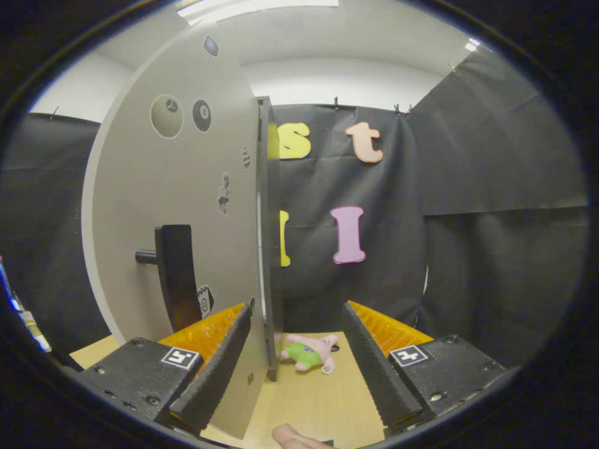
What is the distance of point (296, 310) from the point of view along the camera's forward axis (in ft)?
3.249

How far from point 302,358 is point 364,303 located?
531mm

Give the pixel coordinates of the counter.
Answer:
(314, 405)

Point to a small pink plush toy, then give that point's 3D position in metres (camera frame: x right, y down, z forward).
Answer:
(310,353), at (0.044, 0.503, 0.548)

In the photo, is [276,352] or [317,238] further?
[317,238]

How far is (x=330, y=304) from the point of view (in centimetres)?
97.0

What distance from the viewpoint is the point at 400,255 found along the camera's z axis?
0.922 metres

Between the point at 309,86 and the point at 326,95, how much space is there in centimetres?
15.9

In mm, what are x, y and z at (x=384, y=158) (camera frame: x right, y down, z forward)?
(450, -397, 942)

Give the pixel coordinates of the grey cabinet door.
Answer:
(177, 206)

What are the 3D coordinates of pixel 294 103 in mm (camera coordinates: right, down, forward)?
(-22, -887, 1063)

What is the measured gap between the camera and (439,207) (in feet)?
2.562

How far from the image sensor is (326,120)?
987 mm

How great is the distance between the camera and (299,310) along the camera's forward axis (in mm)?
988

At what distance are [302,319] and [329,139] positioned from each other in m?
1.130

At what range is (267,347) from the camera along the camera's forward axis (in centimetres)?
44.5

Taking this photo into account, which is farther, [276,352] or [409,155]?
[409,155]

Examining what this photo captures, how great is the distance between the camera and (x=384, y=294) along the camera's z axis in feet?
3.051

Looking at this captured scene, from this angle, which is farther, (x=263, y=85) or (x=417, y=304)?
(x=263, y=85)

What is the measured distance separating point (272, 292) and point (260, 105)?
0.552m
